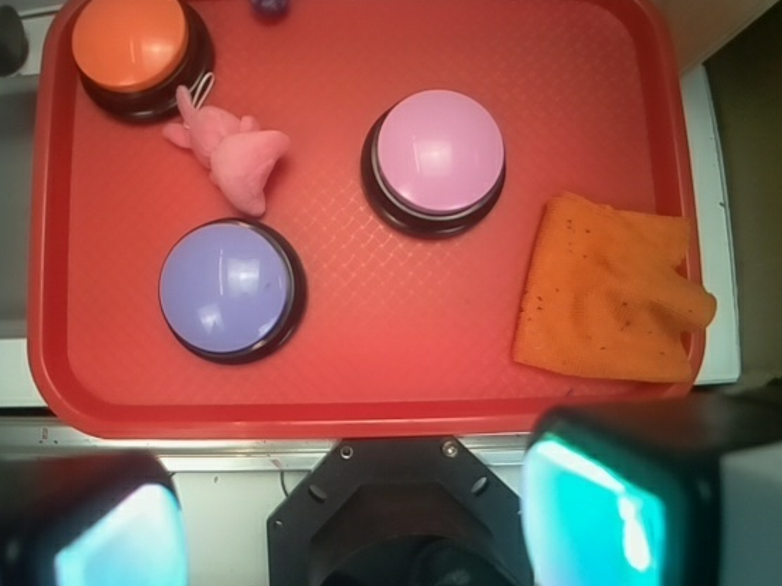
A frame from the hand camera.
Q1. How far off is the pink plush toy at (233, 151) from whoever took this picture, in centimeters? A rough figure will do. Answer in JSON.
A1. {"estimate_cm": 26}

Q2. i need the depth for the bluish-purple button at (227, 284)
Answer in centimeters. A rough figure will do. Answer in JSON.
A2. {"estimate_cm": 26}

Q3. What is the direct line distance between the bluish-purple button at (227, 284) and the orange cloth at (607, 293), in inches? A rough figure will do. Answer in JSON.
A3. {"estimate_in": 9}

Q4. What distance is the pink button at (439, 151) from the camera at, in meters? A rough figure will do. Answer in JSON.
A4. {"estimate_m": 0.26}

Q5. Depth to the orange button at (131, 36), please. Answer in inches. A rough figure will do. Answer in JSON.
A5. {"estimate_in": 10}

